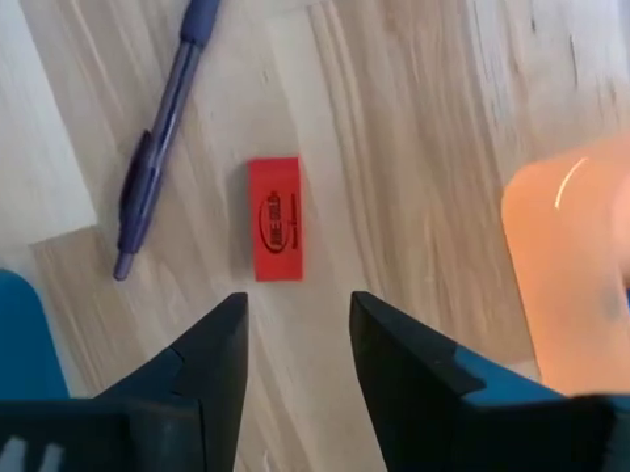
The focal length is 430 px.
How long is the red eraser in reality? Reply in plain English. End to end, the red eraser spans about 4.9 centimetres.
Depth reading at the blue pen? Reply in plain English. The z-distance from the camera to the blue pen is 16.7 centimetres.
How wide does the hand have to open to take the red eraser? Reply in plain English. The physical width of the red eraser comes out to 2.0 centimetres.
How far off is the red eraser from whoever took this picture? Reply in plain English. The red eraser sits 17.0 centimetres from the camera.
